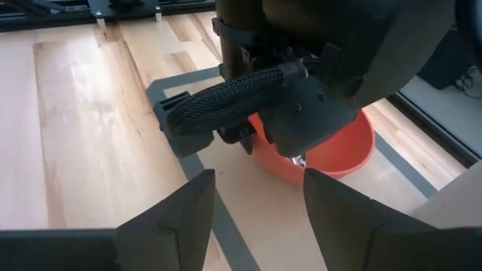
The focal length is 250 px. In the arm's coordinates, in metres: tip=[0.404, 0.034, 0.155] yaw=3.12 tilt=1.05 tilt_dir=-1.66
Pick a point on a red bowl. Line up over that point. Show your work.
Red bowl: pixel (343, 153)
Where the gripper would land: (230, 264)
Gap right in the image ≈ 0.143 m
Gap up in the image ≈ 0.130 m
Image right, in the arm's axes = (cos(yaw), sin(yaw)) = (cos(3.12), sin(3.12)) = (-1.000, 0.022)
Image up, in the arm's axes = (-sin(yaw), cos(yaw)) = (-0.022, -1.000)
Move = gap right × image right + gap up × image up = 0.143 × (-1.000, 0.022) + 0.130 × (-0.022, -1.000) = (-0.146, -0.127) m
Goal = tip + move = (0.404, 0.034) + (-0.146, -0.127) = (0.258, -0.093) m
Distance to move = √((-0.146)² + (-0.127)²) = 0.194 m
Lined up before the move (within 0.02 m)? 0.194 ≥ 0.02, so no
